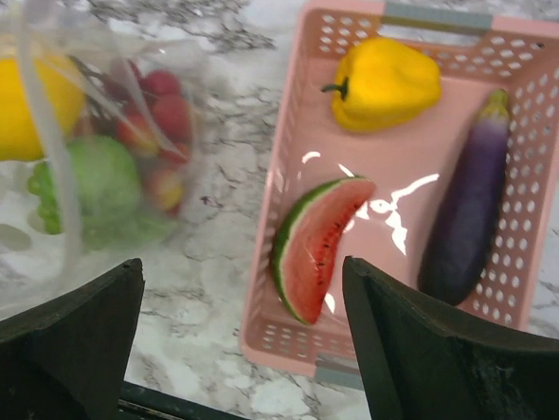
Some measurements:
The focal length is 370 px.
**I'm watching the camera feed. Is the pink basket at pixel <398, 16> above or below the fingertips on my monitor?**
above

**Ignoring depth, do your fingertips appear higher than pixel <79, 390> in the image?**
yes

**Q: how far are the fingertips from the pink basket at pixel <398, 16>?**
24.8 centimeters

